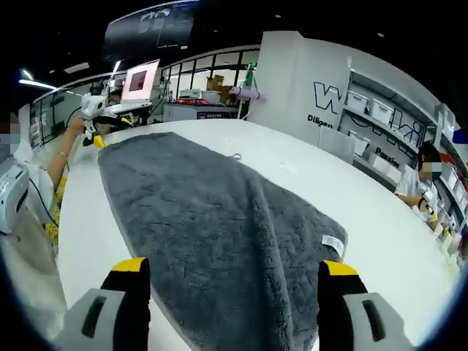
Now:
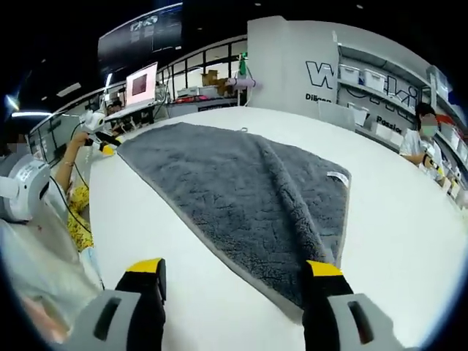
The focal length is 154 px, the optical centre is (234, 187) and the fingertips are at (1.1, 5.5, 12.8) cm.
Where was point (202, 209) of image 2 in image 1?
[165, 276]
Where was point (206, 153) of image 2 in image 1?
[186, 188]
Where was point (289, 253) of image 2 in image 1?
[257, 346]
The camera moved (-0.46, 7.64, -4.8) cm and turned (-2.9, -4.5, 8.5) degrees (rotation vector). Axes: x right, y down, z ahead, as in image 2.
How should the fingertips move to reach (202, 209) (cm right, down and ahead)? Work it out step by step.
In image 1: (165, 276)
Lens distortion: too large to triangulate
Depth by eye: about 19.6 cm
Right of the camera: about -4.2 cm
Down from the camera: about 2.9 cm
From the fingertips = (right, down, depth) - fingertips = (-4.2, 2.9, 19.6) - (1.1, 5.5, 12.8) = (-5.3, -2.6, 6.8) cm
Between the fingers? no
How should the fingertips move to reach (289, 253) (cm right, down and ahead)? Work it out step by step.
In image 1: (257, 346)
Lens distortion: too large to triangulate
Depth by eye: about 13.8 cm
Right of the camera: about 5.5 cm
Down from the camera: about 6.7 cm
From the fingertips = (right, down, depth) - fingertips = (5.5, 6.7, 13.8) - (1.1, 5.5, 12.8) = (4.4, 1.2, 1.0) cm
Between the fingers? maybe
